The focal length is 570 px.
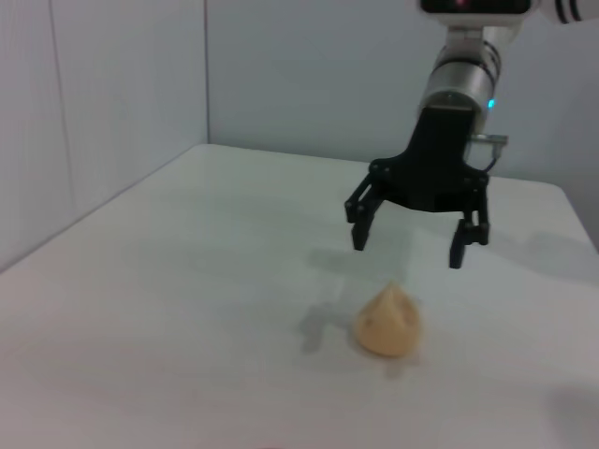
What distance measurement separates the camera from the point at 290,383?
430 millimetres

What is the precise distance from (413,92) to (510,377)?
21.96 inches

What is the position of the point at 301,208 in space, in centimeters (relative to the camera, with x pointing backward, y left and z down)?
(-74.8, -1.1, -2.5)

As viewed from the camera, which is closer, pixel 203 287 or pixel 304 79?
pixel 203 287

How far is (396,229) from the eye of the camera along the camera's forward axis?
0.70 meters

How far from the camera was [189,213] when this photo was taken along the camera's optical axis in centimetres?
71.0

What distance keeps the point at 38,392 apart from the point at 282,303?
0.21m

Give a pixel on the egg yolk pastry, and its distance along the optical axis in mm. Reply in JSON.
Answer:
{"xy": [387, 322], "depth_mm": 456}

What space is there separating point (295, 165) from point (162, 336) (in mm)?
491

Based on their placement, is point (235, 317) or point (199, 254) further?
point (199, 254)

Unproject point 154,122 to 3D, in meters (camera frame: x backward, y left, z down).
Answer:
(-0.807, 0.195, -0.148)

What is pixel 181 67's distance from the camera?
2.820ft

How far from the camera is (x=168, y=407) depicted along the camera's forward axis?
40.0cm

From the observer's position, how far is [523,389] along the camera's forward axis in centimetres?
44.1

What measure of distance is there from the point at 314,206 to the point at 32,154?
346 mm

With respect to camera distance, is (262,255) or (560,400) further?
(262,255)

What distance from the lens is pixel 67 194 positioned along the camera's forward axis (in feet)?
2.09

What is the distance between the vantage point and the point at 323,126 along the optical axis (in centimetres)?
95.2
